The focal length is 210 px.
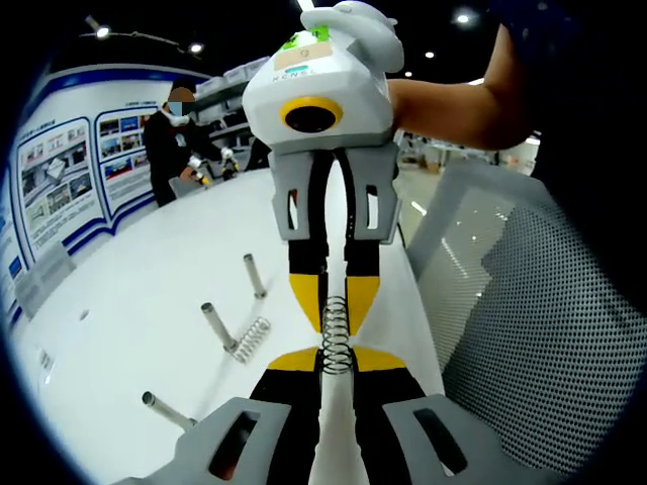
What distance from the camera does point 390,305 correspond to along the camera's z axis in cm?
22.5

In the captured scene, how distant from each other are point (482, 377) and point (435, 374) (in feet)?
0.156

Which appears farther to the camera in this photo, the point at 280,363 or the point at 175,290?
the point at 175,290

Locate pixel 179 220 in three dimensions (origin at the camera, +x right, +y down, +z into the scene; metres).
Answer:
(-0.524, -0.095, 0.613)

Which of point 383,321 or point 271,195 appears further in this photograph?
point 271,195

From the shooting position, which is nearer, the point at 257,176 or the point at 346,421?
the point at 346,421

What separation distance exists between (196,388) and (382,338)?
0.608ft

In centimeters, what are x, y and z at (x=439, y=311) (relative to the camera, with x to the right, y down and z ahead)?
(14.6, 8.5, 25.0)

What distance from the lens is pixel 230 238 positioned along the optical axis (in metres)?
0.420

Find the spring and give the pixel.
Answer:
(336, 334)

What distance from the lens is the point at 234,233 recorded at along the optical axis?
1.453 feet

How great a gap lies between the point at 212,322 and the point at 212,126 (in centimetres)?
251.0

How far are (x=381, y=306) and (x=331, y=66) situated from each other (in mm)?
220

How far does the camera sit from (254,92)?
0.066m

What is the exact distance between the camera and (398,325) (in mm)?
199

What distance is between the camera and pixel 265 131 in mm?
93

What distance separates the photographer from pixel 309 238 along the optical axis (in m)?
0.134

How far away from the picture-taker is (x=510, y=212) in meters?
0.176
